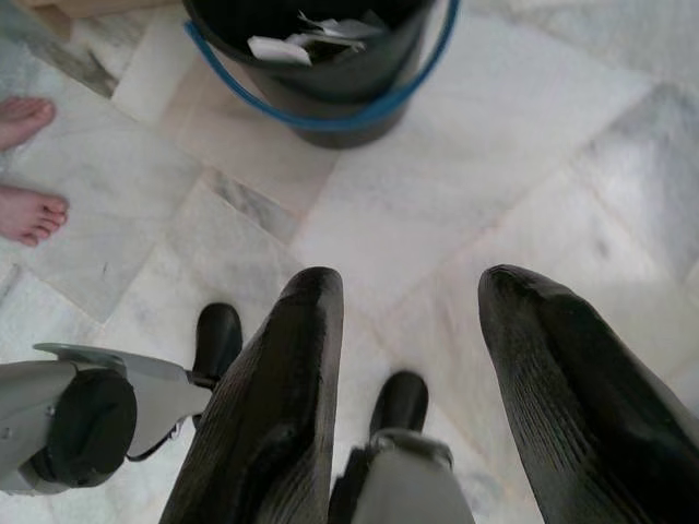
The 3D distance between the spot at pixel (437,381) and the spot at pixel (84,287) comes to 573 millimeters.
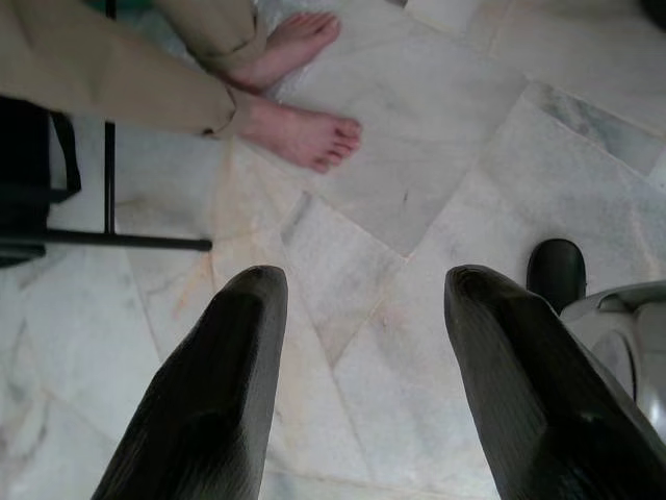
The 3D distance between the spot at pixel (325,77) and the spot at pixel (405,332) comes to 417 millimeters.
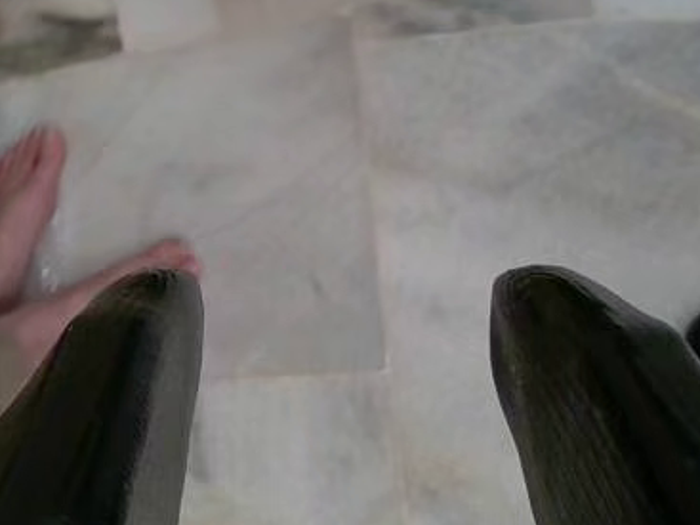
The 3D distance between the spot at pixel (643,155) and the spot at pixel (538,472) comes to 548 millimeters.
